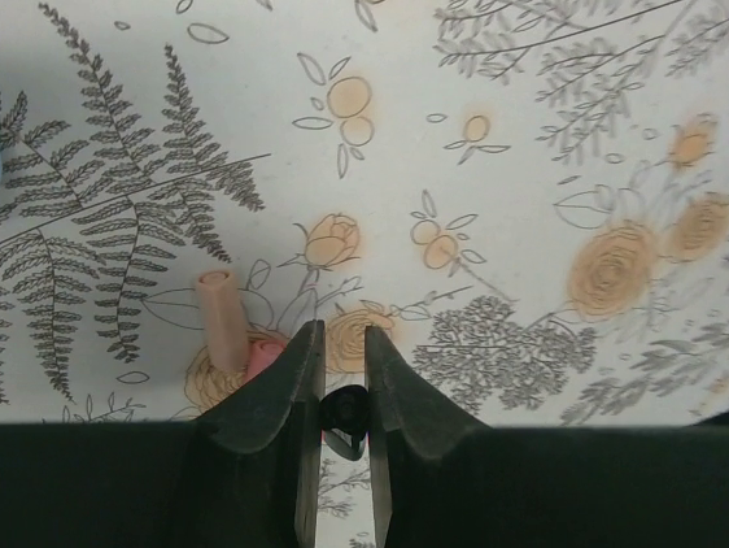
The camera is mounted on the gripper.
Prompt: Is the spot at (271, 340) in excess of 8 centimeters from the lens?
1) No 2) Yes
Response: 2

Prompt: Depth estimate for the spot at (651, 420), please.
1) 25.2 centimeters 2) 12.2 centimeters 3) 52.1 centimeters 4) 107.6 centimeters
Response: 1

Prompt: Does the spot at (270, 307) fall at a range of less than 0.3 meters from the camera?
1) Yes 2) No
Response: 1

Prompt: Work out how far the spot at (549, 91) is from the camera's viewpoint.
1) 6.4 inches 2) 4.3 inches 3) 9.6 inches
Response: 1

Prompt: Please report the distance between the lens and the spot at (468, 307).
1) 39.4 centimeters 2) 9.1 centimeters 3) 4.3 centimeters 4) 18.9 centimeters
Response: 4

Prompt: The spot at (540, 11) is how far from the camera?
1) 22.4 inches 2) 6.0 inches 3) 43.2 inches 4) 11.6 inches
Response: 2

